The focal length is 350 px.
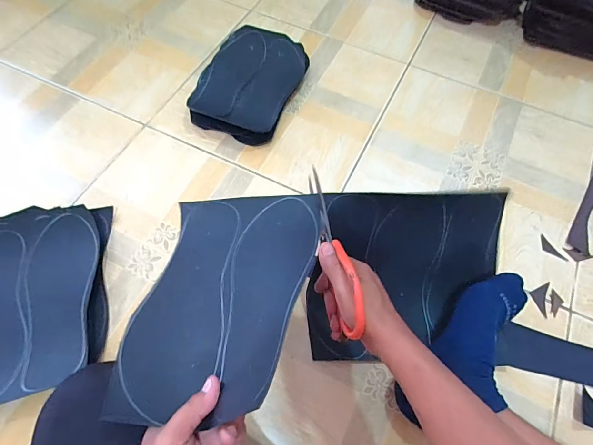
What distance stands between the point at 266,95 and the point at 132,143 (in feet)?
0.87

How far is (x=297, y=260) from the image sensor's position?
0.39 m

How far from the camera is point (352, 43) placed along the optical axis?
781 mm

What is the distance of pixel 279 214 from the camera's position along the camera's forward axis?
0.44 meters

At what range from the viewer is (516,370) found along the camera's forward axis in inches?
19.00

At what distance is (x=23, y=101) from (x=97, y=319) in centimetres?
49.2

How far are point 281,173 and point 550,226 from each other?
1.547ft

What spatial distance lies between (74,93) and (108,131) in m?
0.12

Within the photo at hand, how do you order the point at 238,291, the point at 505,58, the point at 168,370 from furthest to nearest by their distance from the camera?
1. the point at 505,58
2. the point at 238,291
3. the point at 168,370

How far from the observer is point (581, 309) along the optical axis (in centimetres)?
51.9

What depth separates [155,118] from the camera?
0.69 meters

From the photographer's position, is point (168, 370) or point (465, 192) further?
point (465, 192)

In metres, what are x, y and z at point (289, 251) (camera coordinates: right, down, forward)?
(-0.007, 0.034, 0.405)

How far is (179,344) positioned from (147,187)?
13.78 inches

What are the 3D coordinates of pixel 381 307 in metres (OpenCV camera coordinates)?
(0.088, 0.088, 0.357)

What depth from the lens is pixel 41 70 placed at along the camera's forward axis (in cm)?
73.7

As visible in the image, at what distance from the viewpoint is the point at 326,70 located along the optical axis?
73.9 centimetres

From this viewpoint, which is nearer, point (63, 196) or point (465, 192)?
point (465, 192)

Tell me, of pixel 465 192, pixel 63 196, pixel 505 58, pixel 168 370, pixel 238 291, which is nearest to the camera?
pixel 168 370

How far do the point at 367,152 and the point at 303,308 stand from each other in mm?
316

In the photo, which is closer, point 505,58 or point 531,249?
point 531,249

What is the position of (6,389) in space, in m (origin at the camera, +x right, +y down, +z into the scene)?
(-0.357, 0.207, 0.447)

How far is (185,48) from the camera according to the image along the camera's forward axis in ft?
2.60
